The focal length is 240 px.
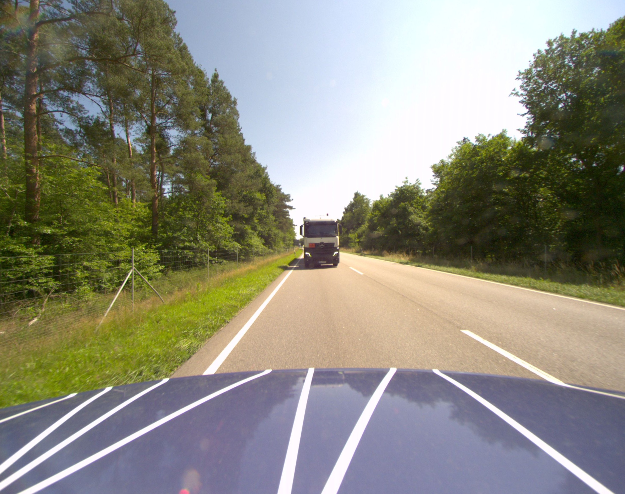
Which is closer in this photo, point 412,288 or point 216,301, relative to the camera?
point 216,301

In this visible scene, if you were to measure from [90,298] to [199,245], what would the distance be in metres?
9.39

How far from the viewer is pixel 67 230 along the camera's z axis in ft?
41.5

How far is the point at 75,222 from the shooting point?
507 inches

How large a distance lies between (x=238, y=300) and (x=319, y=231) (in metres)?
13.4

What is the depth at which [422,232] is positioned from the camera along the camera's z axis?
29.6m

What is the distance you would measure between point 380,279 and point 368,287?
2064 mm

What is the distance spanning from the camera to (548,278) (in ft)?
31.6

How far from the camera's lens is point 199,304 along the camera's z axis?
275 inches

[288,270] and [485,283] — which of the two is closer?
[485,283]

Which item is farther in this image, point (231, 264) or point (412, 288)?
point (231, 264)

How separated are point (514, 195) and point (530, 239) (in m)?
4.85

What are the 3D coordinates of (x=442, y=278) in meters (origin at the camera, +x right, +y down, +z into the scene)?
(5.90, 1.43, 11.04)

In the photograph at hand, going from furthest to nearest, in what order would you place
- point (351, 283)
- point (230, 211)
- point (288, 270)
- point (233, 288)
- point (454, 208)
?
point (230, 211)
point (454, 208)
point (288, 270)
point (351, 283)
point (233, 288)

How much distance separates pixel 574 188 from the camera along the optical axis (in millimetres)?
17396

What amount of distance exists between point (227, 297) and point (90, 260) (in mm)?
8177

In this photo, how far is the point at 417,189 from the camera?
113 feet

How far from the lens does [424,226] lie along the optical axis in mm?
30213

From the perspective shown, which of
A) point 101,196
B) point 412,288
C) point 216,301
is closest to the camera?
point 216,301

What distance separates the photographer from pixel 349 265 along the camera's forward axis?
19.2 m

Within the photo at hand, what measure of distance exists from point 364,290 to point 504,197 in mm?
17957

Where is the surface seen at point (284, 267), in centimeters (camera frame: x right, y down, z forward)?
(-200, 144, 1712)

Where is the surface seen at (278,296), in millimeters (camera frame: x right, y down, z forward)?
(-1162, 1663, 8095)
